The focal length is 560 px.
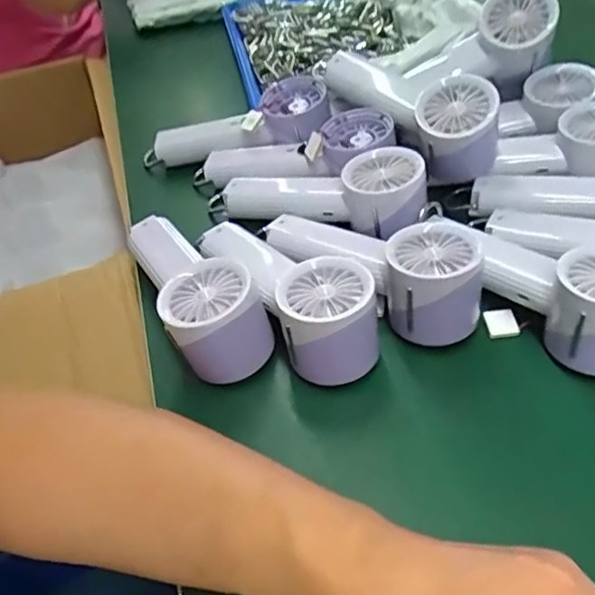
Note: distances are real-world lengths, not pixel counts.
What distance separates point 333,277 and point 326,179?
131 mm

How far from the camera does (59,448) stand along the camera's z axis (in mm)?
295

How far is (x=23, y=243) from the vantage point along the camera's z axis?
0.791 meters

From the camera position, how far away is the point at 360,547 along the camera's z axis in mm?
236

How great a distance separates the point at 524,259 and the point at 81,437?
0.328m

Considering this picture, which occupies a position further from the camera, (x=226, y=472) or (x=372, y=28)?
(x=372, y=28)

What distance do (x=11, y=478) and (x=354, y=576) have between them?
0.187 m

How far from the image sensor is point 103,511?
0.281m

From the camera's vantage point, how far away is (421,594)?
8.18 inches

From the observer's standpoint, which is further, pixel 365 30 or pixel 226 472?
pixel 365 30

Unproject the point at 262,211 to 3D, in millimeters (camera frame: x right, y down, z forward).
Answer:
(-30, -75, 481)

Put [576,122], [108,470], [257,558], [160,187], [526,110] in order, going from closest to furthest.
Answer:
1. [257,558]
2. [108,470]
3. [576,122]
4. [526,110]
5. [160,187]

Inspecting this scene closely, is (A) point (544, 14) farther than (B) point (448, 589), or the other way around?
(A) point (544, 14)

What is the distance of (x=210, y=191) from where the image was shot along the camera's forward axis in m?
0.537

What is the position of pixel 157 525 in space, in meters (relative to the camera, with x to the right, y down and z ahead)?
(-0.066, 0.107, 0.262)

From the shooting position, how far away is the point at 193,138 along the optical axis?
1.789ft

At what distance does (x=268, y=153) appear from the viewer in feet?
1.702

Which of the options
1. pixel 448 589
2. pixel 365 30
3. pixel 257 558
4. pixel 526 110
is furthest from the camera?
pixel 365 30

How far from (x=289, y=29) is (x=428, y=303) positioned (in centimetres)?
47.6

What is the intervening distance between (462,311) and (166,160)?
1.091 ft

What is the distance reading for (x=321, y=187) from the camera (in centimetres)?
46.2

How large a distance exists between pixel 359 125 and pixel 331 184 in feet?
0.232

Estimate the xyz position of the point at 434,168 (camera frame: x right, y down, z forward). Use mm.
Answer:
(115, -108, 469)
